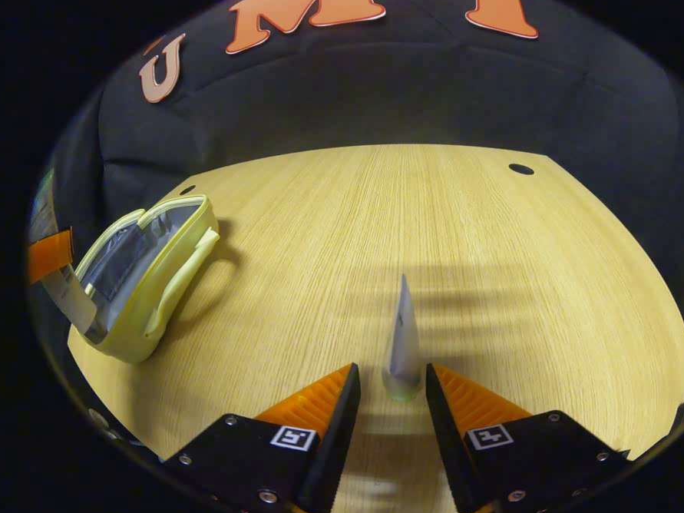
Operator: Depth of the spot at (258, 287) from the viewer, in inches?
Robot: Somewhere near 10.5 inches.
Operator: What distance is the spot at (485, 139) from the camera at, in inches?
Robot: Around 17.5 inches.
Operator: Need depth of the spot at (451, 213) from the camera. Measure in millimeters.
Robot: About 294 millimeters from the camera.
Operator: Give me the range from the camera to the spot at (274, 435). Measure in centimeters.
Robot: Around 6.5 centimeters.
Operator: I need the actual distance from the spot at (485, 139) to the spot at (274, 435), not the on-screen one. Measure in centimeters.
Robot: Around 64.5 centimeters.
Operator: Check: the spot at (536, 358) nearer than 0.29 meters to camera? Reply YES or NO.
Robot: YES
